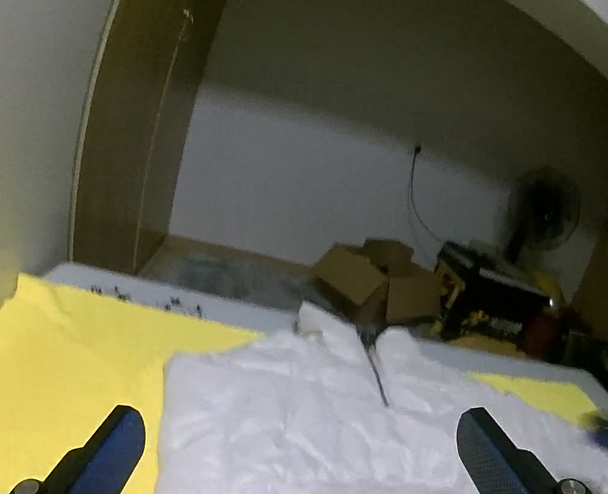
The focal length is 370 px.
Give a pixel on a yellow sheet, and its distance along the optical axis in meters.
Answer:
[66,367], 0.397 meters

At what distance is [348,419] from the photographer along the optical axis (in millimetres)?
430

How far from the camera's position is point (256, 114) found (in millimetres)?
2023

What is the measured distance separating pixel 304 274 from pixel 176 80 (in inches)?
49.21

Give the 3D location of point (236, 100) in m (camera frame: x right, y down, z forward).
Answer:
(-0.372, -0.834, 1.990)

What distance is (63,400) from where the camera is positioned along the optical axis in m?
0.345

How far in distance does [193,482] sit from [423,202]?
215.5cm

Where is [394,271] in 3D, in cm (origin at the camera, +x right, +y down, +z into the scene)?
(45.0, 11.7, 182.9)

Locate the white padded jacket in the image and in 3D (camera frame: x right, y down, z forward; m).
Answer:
[308, 470], at (0.005, 0.231, 0.343)

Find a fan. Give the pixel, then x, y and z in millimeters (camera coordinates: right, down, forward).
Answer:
[545, 210], at (1383, -260, 1853)

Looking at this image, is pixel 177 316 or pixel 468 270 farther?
pixel 468 270

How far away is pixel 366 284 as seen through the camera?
1.571 m

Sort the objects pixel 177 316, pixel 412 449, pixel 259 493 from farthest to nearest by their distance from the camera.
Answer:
1. pixel 177 316
2. pixel 412 449
3. pixel 259 493

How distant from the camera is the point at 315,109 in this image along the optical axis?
6.671 ft

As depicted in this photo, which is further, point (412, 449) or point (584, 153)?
point (584, 153)

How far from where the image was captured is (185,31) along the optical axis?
1.315 m

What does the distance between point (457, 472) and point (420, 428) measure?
85 millimetres

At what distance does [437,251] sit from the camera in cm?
230.9

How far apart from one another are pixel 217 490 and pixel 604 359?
2.362m

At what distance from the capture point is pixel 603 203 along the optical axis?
2275mm
